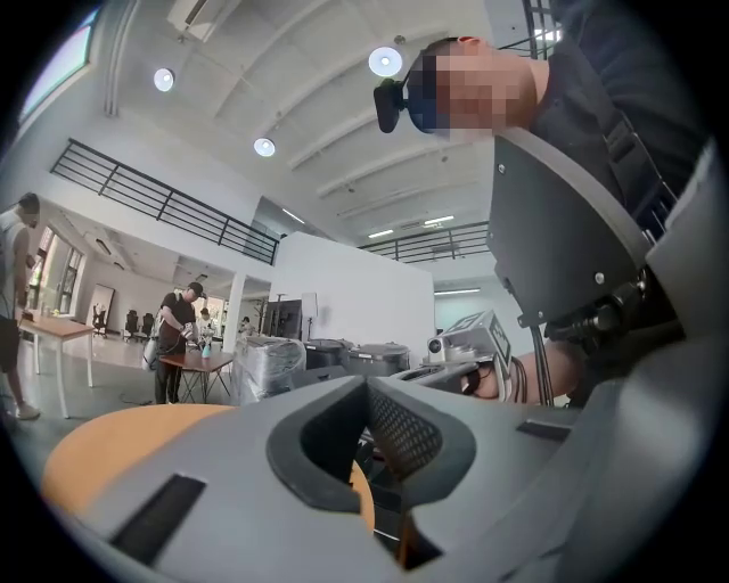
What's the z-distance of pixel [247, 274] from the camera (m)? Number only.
4.4
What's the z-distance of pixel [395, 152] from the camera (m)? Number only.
4.9
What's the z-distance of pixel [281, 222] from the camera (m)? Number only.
7.7
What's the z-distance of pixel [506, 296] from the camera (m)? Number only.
4.5
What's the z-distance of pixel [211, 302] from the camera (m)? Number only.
7.6
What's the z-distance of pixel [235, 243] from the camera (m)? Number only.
4.3
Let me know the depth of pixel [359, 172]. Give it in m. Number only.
5.7
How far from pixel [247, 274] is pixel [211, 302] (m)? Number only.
6.0
